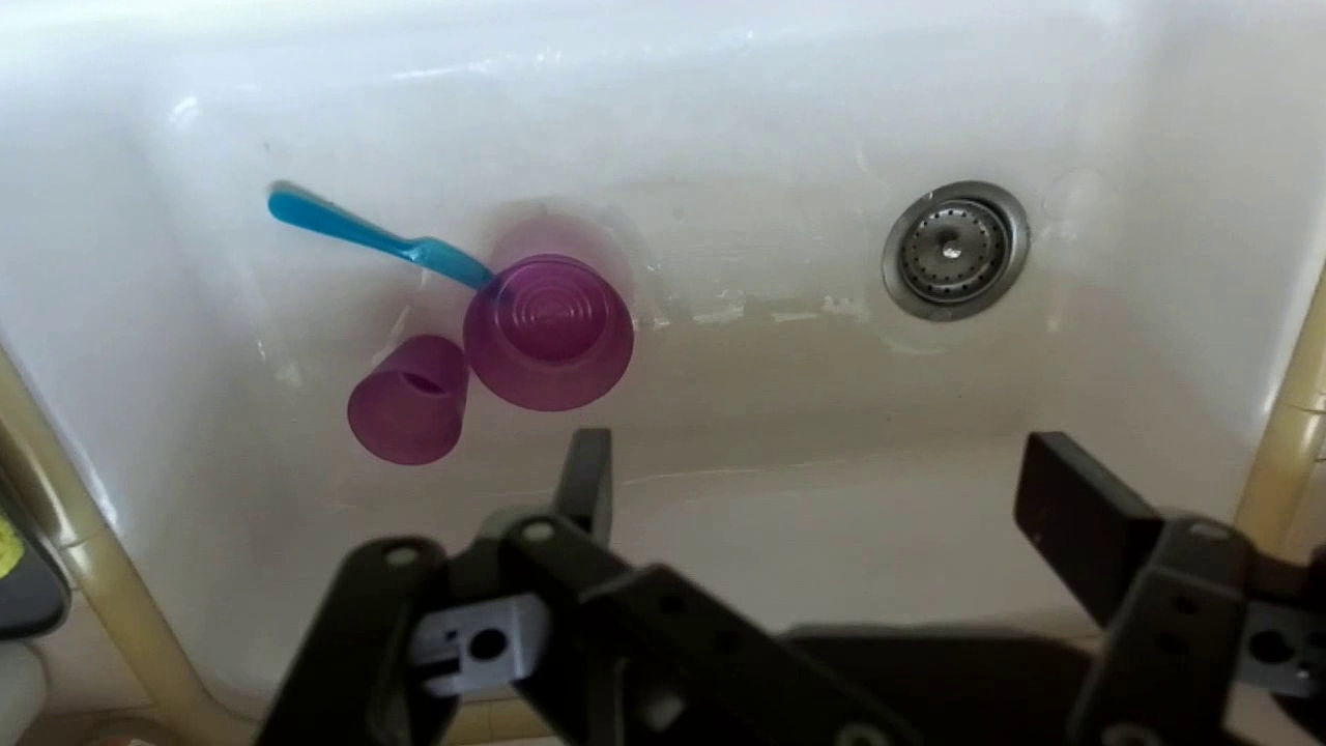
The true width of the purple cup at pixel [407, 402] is 3.0 inches.
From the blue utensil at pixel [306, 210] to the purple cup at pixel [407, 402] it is 5.9 inches.
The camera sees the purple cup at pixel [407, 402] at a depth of 22.2 inches.
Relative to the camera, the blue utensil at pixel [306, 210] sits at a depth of 20.5 inches.
